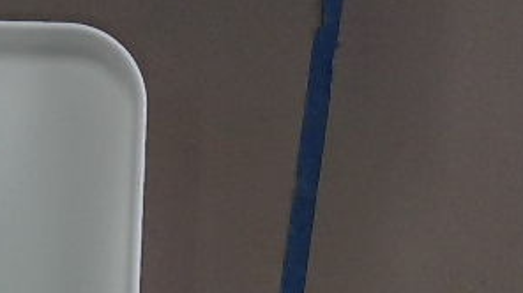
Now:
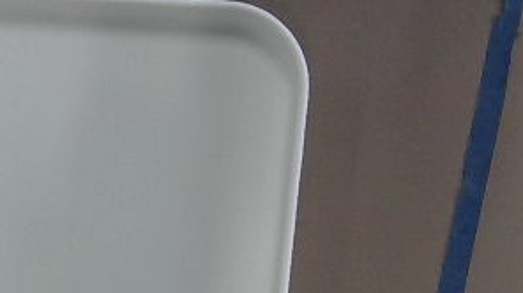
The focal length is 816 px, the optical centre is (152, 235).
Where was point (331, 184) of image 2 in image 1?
[176, 191]
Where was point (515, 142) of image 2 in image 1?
[341, 144]
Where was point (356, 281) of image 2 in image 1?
[205, 282]
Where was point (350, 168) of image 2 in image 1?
[193, 175]
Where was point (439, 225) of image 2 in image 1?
[277, 224]
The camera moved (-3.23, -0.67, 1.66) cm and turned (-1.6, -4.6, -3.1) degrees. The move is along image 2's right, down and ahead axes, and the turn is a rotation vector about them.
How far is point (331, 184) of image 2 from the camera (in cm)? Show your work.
Same point in image 1: (176, 191)
Lens distortion: small
Without the rotation = (176, 191) rotated by (1.6, 4.6, 3.1) degrees = (245, 171)
Shift in x = 245 - 331 = -86 px
Pixels from centre = 245 - 152 = 93 px
Depth = (focal length · move right - pixels from centre · move ahead) / shift = (816 · (-3.23) - 93 · 1.66) / (-86) = (-2635.68 - 154.38) / (-86) = -2790.06 / (-86) = 32.4 cm
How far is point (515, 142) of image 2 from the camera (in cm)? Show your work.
Same point in image 1: (341, 144)
Lens distortion: small
Without the rotation = (341, 144) rotated by (1.6, 4.6, 3.1) degrees = (418, 131)
Shift in x = 418 - 515 = -97 px
Pixels from centre = 418 - 152 = 266 px
Depth = (focal length · move right - pixels from centre · move ahead) / shift = (816 · (-3.23) - 266 · 1.66) / (-97) = (-2635.68 - 441.56) / (-97) = -3077.24 / (-97) = 31.7 cm
